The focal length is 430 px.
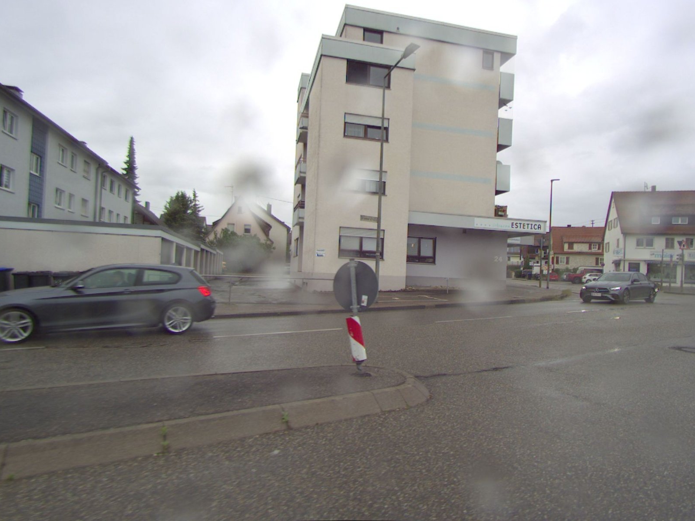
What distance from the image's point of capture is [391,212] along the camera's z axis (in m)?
22.9

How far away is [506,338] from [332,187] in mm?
15097

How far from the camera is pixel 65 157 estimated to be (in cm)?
2779

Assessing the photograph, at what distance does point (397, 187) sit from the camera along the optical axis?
2296 centimetres

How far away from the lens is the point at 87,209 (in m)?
31.8

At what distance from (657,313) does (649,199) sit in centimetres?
5596

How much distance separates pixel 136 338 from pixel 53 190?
23.3m

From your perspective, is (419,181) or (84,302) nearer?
(84,302)

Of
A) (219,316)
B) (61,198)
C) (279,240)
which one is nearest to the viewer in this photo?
(219,316)

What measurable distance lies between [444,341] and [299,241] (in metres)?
22.0

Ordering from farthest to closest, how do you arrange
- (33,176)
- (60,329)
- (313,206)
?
1. (33,176)
2. (313,206)
3. (60,329)

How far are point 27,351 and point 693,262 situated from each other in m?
72.8

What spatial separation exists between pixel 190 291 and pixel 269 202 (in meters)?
64.0

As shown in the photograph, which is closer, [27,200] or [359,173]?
[359,173]

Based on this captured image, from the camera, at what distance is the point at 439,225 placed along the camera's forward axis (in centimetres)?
2539

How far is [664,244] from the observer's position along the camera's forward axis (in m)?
54.9

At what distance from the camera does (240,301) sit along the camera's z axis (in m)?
9.50

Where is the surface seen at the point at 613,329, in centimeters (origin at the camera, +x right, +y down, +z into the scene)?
(626, 157, 1000)

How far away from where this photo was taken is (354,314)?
5.08 meters

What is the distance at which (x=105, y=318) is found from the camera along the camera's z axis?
8225 millimetres

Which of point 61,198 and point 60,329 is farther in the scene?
point 61,198

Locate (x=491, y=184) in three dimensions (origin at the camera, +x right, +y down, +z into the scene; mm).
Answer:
(8855, -4508, 26191)

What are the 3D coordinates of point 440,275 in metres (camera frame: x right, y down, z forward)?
(5.54, 0.83, 25.32)
